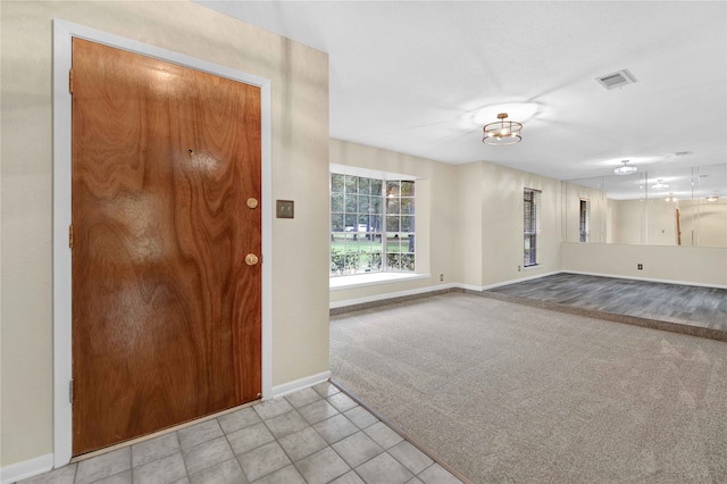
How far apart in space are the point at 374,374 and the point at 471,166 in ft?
15.5

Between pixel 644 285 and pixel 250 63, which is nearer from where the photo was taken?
pixel 250 63

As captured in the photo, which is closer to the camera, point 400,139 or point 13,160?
point 13,160

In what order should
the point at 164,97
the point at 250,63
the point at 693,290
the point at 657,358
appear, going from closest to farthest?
the point at 164,97, the point at 250,63, the point at 657,358, the point at 693,290

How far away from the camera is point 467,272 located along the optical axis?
19.7 feet

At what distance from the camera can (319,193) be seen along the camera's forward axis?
2.35 metres

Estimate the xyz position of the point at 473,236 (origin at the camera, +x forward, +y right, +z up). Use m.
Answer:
(5.91, 2.14, 0.10)

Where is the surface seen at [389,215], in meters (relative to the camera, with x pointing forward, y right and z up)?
(5.65, 0.48, 0.50)

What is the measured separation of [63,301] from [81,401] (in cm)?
52

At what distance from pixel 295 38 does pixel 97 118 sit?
140 cm

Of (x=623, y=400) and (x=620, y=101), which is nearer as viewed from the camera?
(x=623, y=400)

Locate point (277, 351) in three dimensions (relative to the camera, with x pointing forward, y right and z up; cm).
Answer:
(214, -61, -78)

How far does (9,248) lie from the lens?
56.0 inches

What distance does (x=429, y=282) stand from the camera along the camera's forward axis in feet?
18.9

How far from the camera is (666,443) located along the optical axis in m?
1.74

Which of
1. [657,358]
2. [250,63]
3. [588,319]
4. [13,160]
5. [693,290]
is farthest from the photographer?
[693,290]

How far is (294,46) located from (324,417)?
262cm

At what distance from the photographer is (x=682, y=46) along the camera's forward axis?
87.7 inches

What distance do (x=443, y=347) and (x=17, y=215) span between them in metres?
3.31

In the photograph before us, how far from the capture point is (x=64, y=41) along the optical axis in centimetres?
151

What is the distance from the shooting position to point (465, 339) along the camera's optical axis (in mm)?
3461

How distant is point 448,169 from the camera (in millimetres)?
6086

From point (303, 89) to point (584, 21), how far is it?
6.46ft
